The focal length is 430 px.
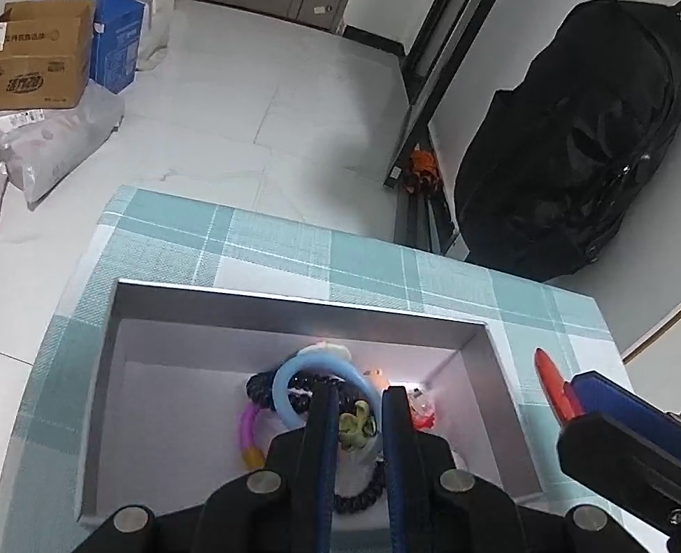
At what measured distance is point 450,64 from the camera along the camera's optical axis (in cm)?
88.9

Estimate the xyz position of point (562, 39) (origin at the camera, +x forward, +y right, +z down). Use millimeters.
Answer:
(469, 299, -330)

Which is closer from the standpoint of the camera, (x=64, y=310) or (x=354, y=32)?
(x=64, y=310)

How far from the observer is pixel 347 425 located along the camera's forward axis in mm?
190

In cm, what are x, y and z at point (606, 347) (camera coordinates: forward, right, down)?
(34.0, 24.5, 6.4)

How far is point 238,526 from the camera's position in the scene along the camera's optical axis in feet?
0.207

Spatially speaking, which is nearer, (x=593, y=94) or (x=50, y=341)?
(x=50, y=341)

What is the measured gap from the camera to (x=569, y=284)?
593mm

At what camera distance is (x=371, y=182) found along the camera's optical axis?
3.870 ft

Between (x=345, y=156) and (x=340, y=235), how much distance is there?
3.176ft

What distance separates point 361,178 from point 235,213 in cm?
91.5

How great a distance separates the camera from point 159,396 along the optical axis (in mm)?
190

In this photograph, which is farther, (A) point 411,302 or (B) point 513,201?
(B) point 513,201

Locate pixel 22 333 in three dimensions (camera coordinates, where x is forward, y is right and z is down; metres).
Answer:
(0.564, -0.526, 0.087)

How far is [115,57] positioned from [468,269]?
3.671 feet

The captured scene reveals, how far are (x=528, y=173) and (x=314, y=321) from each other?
0.426 metres

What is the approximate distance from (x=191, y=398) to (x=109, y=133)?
0.987 meters

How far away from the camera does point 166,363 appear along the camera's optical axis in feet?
0.656

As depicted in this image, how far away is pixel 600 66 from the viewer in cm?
39.9

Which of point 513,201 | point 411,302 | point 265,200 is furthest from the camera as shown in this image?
point 265,200

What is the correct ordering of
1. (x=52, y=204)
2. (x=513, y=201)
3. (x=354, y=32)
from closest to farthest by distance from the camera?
(x=513, y=201) → (x=52, y=204) → (x=354, y=32)

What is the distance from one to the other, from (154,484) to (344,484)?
8.9 centimetres

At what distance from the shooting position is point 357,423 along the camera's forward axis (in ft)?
0.627
